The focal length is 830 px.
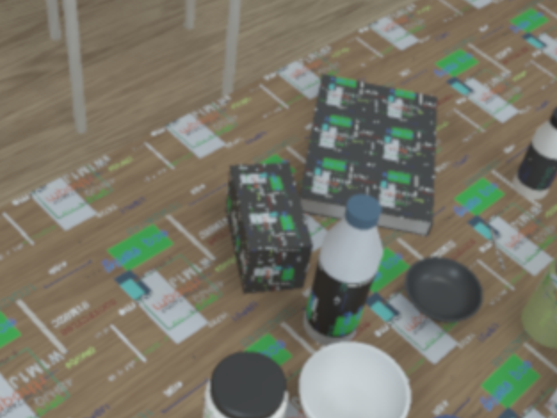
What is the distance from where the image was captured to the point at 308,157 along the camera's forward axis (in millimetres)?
962

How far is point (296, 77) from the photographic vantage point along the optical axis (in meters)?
1.093

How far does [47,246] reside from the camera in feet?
2.826

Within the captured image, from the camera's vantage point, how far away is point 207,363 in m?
0.789

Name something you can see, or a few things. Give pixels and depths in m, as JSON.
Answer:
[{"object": "bottle", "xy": [545, 153], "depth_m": 0.943}]

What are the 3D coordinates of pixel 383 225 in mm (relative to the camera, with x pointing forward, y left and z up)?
(932, -119, -18)

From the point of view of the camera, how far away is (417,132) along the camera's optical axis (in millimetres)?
1015

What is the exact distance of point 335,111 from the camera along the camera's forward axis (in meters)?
1.022

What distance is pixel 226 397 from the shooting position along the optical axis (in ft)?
2.093

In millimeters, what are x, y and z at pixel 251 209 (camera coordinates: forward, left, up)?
(832, 26, 0)

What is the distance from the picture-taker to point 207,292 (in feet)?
2.772
